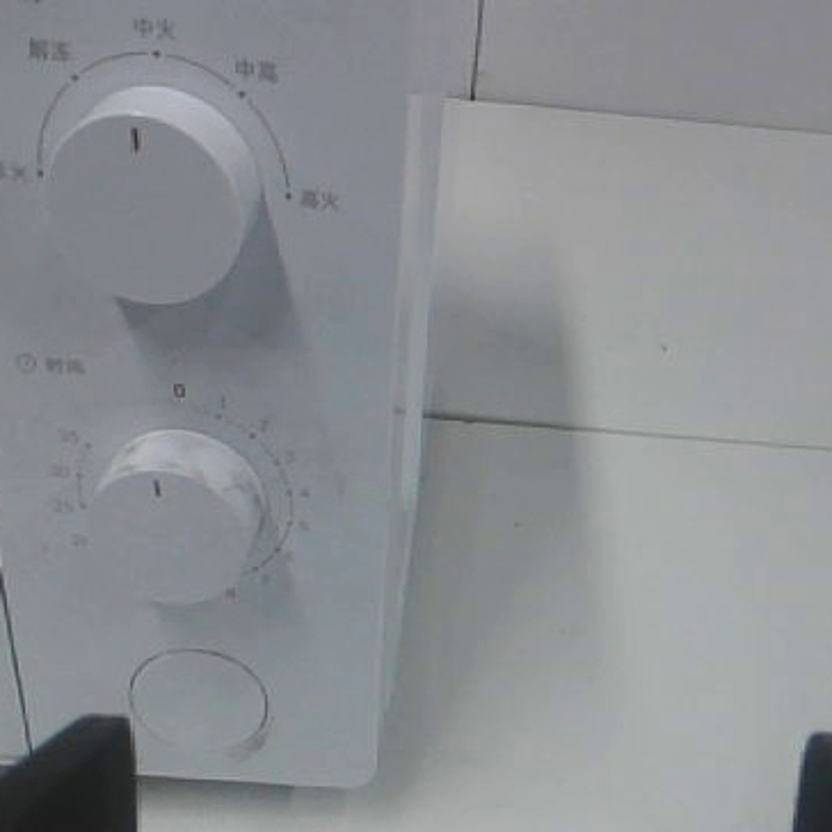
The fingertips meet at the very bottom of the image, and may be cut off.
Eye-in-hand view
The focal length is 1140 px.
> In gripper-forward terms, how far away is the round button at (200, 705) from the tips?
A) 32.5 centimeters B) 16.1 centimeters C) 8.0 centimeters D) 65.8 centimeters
B
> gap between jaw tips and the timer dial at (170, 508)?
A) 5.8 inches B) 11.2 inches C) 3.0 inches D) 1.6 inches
A
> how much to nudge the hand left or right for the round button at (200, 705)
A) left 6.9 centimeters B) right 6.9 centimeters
A
